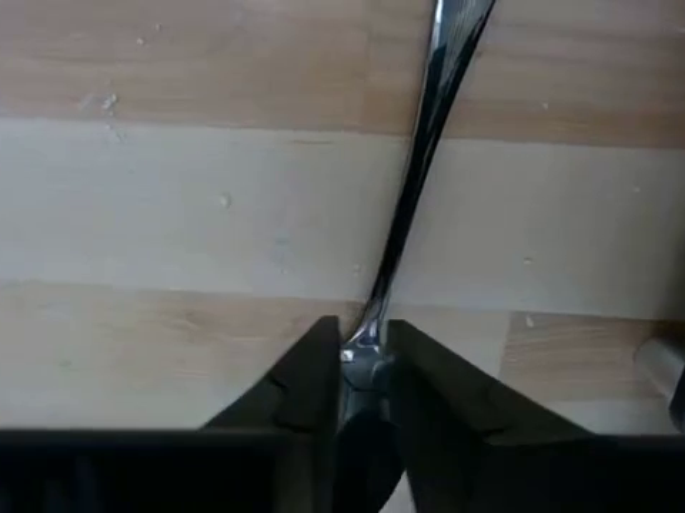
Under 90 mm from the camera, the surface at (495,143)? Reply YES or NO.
NO.
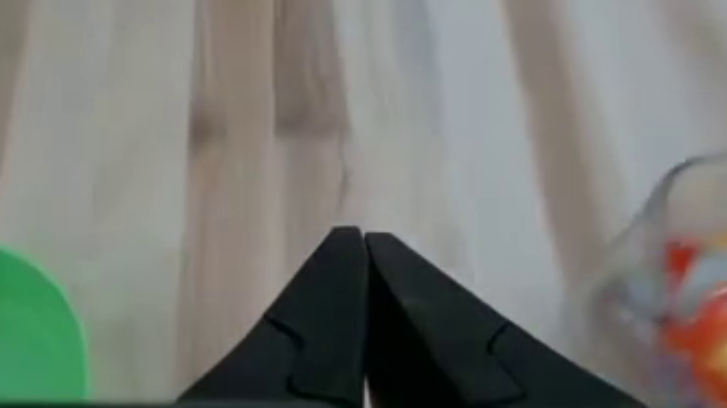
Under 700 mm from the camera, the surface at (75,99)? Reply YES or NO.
YES.
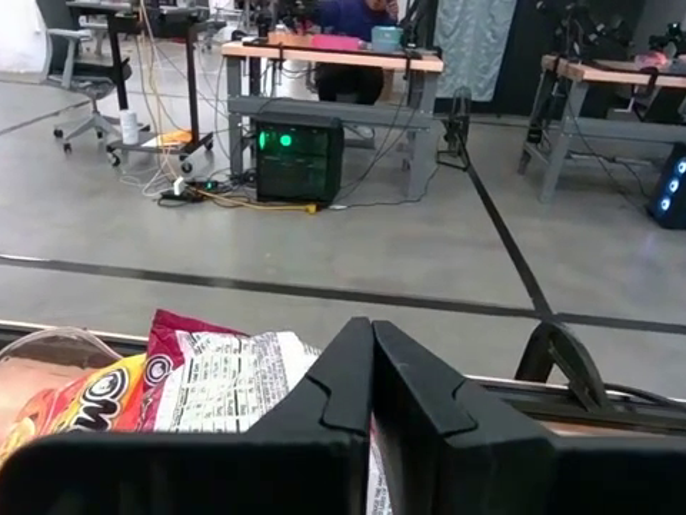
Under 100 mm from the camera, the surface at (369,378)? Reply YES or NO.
YES.
